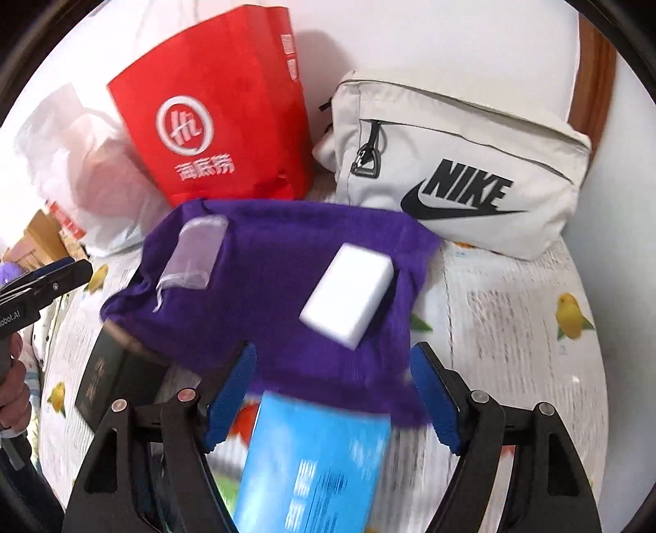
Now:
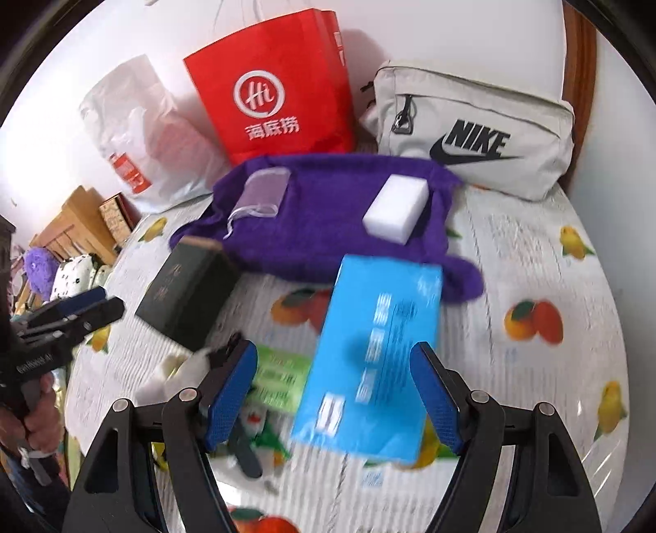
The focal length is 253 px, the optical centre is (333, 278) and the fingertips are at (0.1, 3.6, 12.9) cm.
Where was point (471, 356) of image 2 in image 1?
[422, 486]
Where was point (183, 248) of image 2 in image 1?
[105, 337]
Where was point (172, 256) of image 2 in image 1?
[99, 341]
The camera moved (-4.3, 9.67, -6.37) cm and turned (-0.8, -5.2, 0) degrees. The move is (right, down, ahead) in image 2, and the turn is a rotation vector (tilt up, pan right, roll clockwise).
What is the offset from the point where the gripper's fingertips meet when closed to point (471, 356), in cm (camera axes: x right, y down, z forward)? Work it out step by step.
In image 1: (422, 486)
Lens distortion: too large to triangulate
Estimated depth ≈ 20.4 cm
Right of the camera ≈ 12.9 cm
Down from the camera ≈ 7.2 cm
Offset = (right, down, depth) - fingertips = (12.9, 7.2, 20.4) - (0.1, 3.6, 12.9) = (12.8, 3.6, 7.5) cm
Would closing now pinch that exact spot? no
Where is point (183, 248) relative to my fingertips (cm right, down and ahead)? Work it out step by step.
In image 1: (105, 337)
Lens distortion: too large to triangulate
Estimated depth ≈ 26.5 cm
Right of the camera ≈ -18.1 cm
Down from the camera ≈ -3.7 cm
Offset = (right, down, depth) - fingertips = (-18.1, -3.7, 26.5) - (0.1, 3.6, 12.9) = (-18.2, -7.3, 13.6) cm
Would closing now pinch that exact spot? no
